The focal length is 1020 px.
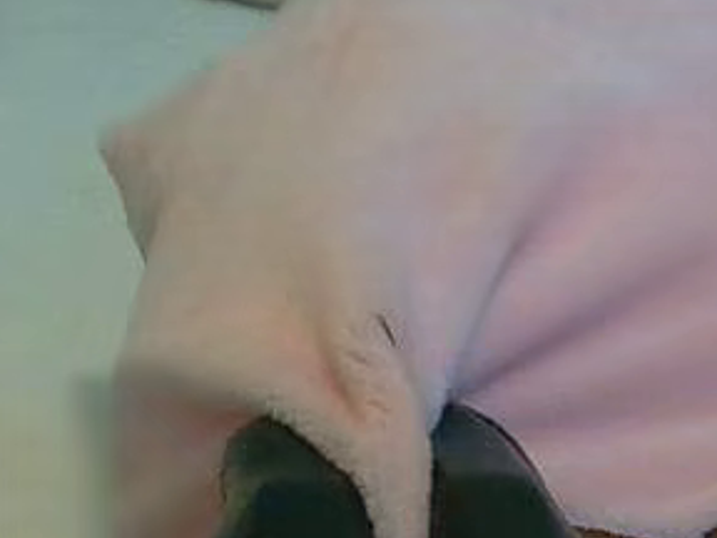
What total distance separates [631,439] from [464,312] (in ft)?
0.079

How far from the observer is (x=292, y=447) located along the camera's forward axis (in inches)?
3.13

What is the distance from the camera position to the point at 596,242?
0.377 ft

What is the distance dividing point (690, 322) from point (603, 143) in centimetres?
2.5

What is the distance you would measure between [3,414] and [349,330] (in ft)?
1.238

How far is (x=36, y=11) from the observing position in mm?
846

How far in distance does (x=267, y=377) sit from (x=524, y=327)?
32 mm

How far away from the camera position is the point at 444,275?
0.334 feet

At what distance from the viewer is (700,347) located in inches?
4.48

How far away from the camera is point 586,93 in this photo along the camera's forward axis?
5.20 inches

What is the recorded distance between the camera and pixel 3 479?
39.7 cm

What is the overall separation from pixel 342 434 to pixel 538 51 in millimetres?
81

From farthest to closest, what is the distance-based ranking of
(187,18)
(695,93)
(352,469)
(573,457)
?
(187,18)
(695,93)
(573,457)
(352,469)

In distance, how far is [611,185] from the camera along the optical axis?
0.121 metres

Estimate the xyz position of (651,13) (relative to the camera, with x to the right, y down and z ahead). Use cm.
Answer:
(4.3, -3.7, 15.6)

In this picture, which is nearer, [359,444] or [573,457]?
[359,444]

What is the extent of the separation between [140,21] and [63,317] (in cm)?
42.8

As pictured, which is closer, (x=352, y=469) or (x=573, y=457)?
(x=352, y=469)

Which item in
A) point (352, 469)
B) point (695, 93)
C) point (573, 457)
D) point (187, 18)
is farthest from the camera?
point (187, 18)

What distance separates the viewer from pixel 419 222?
107 mm

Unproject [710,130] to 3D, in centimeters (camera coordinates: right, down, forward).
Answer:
(4.4, -1.7, 13.2)

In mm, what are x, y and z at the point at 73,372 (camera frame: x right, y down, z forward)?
(-131, 48, 461)
